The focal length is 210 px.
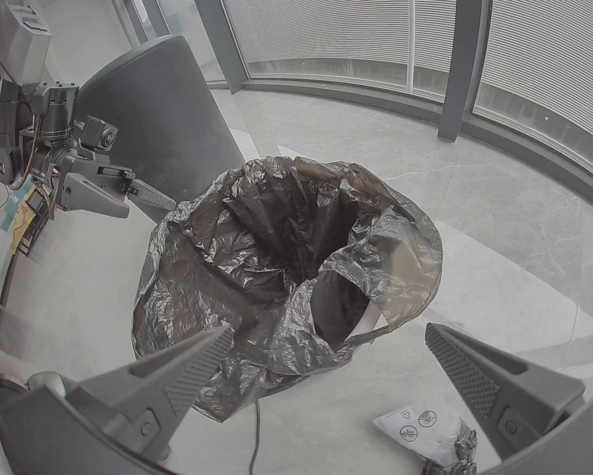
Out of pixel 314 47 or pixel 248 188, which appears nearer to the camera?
pixel 248 188

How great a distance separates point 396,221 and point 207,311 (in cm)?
19.0

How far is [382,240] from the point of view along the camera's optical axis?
0.13 m

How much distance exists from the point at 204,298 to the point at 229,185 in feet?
0.44

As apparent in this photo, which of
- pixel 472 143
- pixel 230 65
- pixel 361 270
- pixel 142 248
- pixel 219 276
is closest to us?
pixel 361 270

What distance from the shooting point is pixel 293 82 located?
970 millimetres

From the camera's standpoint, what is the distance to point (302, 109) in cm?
83.7

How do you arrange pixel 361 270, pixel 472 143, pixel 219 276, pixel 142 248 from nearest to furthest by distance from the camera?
1. pixel 361 270
2. pixel 219 276
3. pixel 472 143
4. pixel 142 248

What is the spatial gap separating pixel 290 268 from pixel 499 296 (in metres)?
0.39

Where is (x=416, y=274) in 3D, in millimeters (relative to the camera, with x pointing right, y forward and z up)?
(75, 115, -24)

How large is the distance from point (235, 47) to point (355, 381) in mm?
1792

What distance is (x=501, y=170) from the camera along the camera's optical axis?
0.38 meters

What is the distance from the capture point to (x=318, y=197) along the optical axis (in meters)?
0.21

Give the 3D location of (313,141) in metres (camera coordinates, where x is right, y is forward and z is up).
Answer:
(0.052, 0.669, 0.334)

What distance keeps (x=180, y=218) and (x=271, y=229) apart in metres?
0.12

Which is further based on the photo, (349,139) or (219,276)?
(349,139)

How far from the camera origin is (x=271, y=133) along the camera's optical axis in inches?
30.69

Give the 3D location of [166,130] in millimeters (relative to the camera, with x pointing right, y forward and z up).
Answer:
(-251, 327, 194)

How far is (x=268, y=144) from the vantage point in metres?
0.73

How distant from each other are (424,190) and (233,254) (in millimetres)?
447

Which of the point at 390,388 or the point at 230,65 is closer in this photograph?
the point at 390,388

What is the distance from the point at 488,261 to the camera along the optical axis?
30.4 cm

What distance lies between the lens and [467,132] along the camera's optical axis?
482 millimetres
